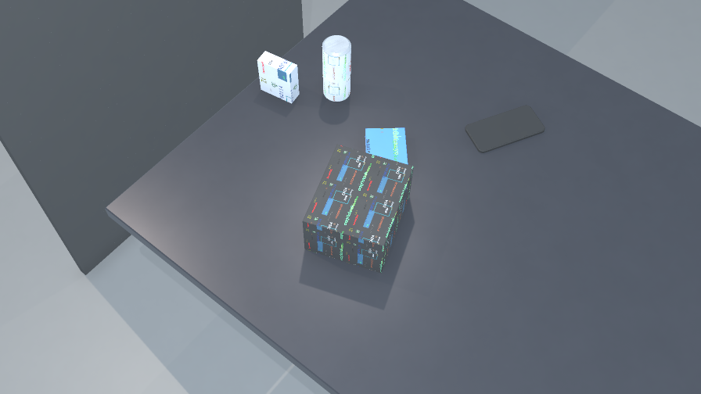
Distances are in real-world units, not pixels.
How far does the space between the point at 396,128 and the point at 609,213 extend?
0.412 m

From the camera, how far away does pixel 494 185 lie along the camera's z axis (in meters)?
1.372

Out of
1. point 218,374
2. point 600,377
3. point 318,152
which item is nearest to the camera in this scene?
point 600,377

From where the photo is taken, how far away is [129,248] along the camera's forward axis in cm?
198.4

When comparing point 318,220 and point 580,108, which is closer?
point 318,220

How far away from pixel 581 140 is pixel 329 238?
0.541 meters

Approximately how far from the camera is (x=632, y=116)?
1464 mm

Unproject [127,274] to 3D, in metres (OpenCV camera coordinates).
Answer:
(-0.572, 0.200, 1.941)

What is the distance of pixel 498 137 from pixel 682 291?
0.417 meters

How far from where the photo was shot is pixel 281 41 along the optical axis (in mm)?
2078

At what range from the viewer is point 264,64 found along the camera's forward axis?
141.6 centimetres

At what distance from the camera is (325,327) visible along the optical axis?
1217 mm

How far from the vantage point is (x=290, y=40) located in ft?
6.942

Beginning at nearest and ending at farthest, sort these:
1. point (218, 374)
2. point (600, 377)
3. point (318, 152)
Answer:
1. point (600, 377)
2. point (318, 152)
3. point (218, 374)

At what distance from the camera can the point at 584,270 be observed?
4.198ft

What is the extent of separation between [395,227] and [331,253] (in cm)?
11.7

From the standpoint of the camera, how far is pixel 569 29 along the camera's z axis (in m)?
2.446

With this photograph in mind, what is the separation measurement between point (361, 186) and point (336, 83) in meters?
0.265

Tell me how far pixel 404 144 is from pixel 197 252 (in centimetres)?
42.0

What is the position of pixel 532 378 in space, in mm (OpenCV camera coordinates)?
(283, 283, 1174)

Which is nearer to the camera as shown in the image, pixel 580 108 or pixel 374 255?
pixel 374 255

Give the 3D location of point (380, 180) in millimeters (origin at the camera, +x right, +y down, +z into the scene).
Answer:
(50, -27, 1260)
